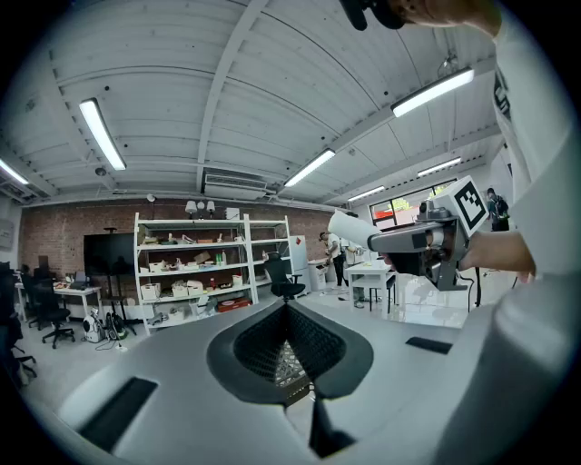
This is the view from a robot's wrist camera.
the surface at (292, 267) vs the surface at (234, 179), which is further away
the surface at (292, 267)
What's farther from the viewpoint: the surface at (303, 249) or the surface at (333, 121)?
the surface at (303, 249)
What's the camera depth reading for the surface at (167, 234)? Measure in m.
2.2 m
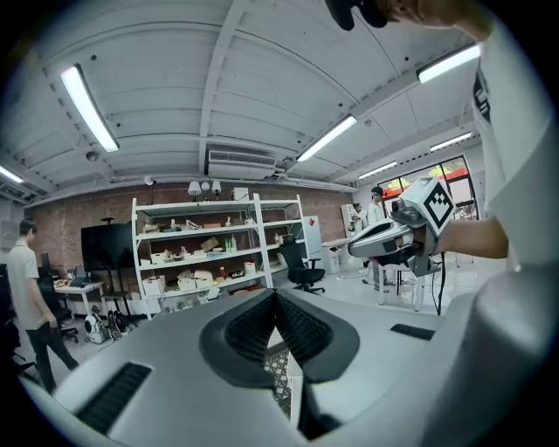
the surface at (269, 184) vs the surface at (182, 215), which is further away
the surface at (269, 184)
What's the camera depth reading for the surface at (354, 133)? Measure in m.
2.0 m
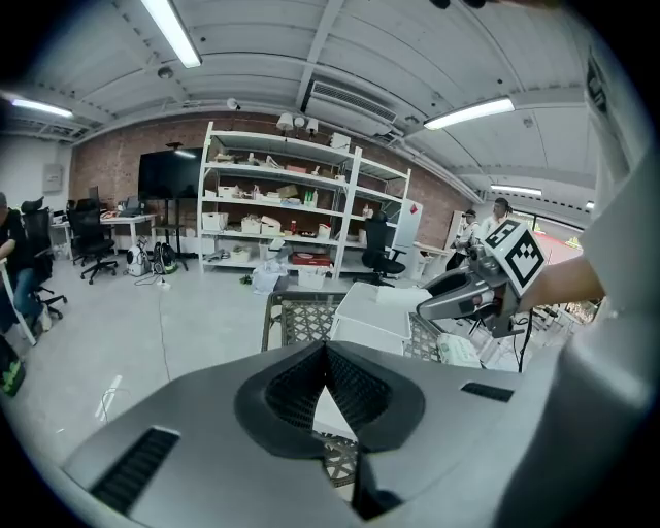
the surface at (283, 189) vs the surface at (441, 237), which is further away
the surface at (441, 237)
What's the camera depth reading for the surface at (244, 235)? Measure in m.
1.8 m
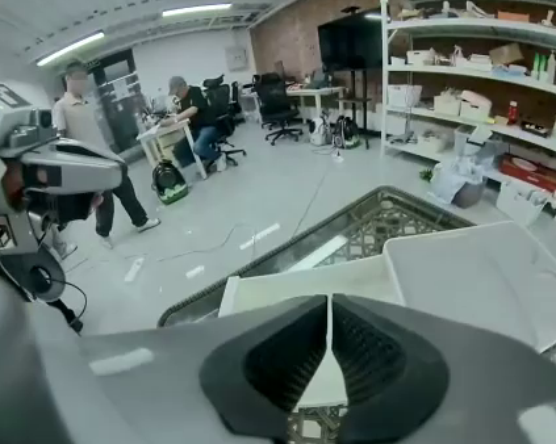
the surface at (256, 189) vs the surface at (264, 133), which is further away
the surface at (264, 133)
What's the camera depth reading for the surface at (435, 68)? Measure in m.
1.0 m
